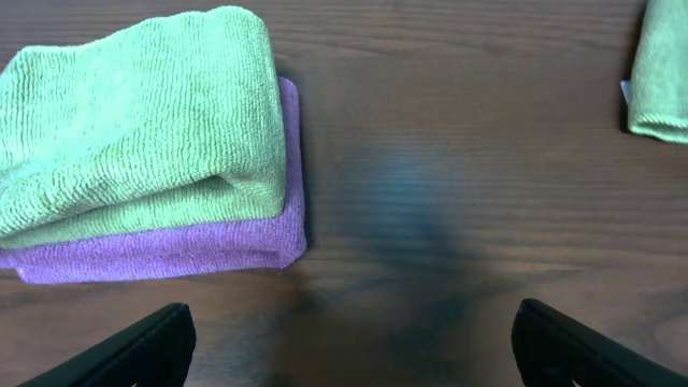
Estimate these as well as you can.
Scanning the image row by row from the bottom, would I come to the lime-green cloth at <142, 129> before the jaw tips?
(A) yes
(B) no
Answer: B
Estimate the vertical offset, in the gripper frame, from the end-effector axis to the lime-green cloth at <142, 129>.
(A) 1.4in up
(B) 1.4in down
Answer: A
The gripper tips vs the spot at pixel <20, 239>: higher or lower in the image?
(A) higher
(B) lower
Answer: B
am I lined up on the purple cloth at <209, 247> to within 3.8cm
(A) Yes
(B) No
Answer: B
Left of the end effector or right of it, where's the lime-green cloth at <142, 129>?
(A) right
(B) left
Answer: B
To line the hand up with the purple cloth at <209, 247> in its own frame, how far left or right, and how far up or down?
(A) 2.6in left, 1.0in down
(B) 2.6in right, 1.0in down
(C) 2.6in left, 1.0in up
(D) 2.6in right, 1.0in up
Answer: A
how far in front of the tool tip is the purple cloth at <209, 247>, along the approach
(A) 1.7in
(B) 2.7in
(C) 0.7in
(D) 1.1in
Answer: B
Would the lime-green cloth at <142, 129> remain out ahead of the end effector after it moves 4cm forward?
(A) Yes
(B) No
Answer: A
